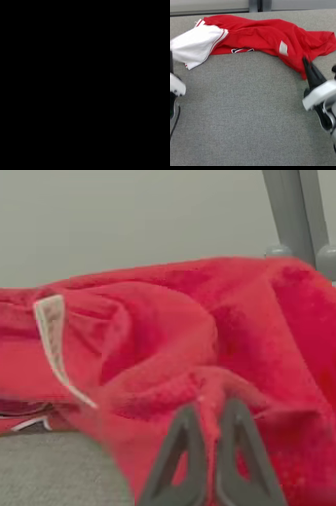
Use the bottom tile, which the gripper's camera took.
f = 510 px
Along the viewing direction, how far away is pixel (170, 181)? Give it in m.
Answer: Pixel (170, 181) sits about 0.61 m away.
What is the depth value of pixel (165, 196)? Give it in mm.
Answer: The camera is 621 mm from pixel (165, 196).
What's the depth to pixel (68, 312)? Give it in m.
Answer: It's about 0.20 m away.
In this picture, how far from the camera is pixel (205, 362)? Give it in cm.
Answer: I'd say 16 cm.
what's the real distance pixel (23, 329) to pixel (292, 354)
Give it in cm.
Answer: About 12 cm.
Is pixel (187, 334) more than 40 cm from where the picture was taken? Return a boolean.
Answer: false
